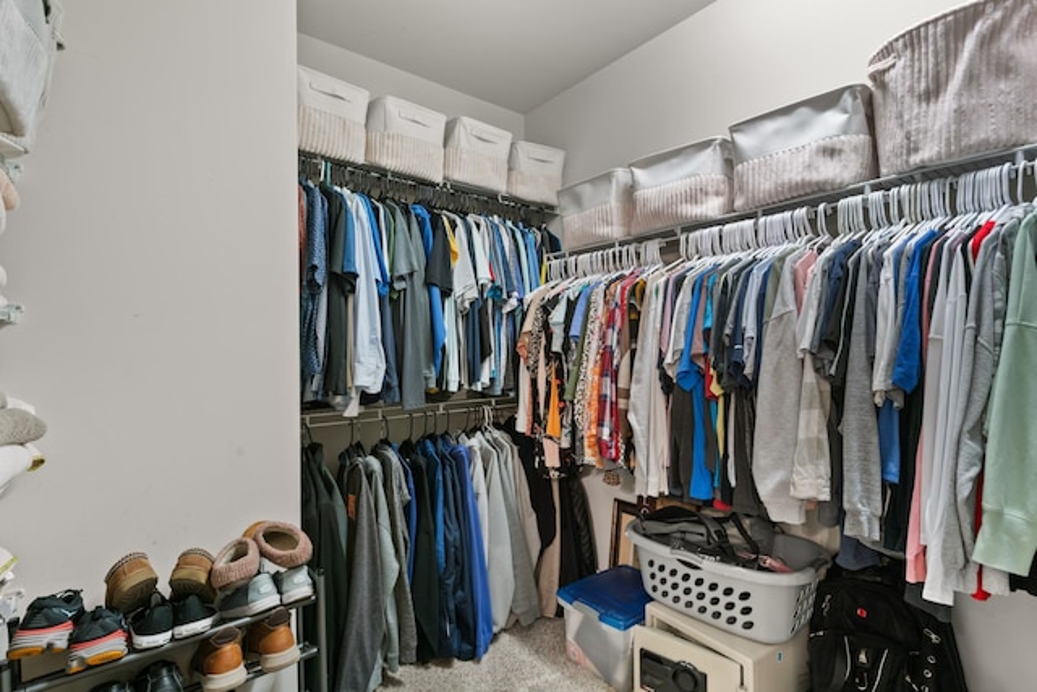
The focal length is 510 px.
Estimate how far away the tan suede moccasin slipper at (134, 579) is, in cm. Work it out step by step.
Opposite edges: (131, 552), (131, 612)
Physical span parallel to the image plane: about 12.1 cm
Span in the image = 612 - 552 = 60 px
Distance from the camera = focal length * physical span / span in the image = 510 * 12.1 / 60 = 102.8 cm
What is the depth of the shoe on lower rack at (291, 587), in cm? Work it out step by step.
Opposite edges: (278, 590), (312, 580)
Physical span parallel to the image plane: about 8.2 cm
Span in the image = sqrt((312 - 278)^2 + (590 - 580)^2) = 35 px
Distance from the camera = focal length * physical span / span in the image = 510 * 8.2 / 35 = 119.5 cm
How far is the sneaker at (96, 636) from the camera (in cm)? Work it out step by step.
Opposite edges: (96, 606), (96, 666)
Physical span parallel to the image plane: about 10.9 cm
Span in the image = 666 - 606 = 60 px
Distance from the camera = focal length * physical span / span in the image = 510 * 10.9 / 60 = 92.7 cm
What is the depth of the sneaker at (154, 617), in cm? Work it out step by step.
Opposite edges: (156, 591), (155, 647)
Physical span parallel to the image plane: about 10.9 cm
Span in the image = sqrt((156 - 155)^2 + (647 - 591)^2) = 56 px
Distance from the camera = focal length * physical span / span in the image = 510 * 10.9 / 56 = 99.3 cm
